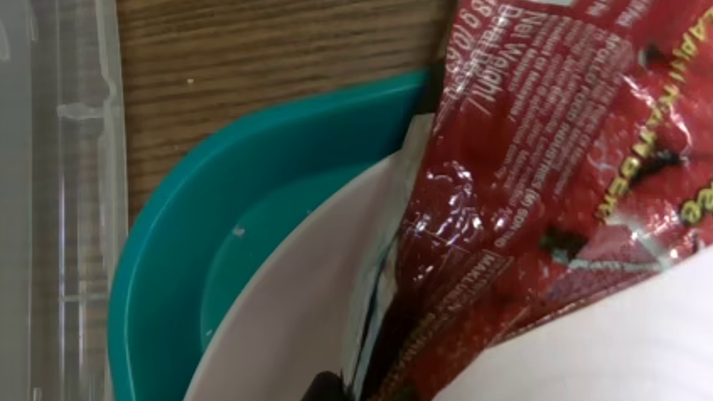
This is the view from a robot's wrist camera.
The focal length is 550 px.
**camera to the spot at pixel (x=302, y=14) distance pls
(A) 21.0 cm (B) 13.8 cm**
(B) 13.8 cm

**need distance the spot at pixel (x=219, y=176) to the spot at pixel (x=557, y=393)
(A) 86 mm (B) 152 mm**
(A) 86 mm

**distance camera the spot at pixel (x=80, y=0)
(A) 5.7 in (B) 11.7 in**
(A) 5.7 in

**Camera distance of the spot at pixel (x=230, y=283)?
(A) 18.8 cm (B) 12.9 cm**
(B) 12.9 cm

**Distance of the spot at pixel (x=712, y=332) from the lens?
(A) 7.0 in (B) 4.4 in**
(B) 4.4 in

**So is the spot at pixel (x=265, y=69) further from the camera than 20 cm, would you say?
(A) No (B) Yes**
(A) No

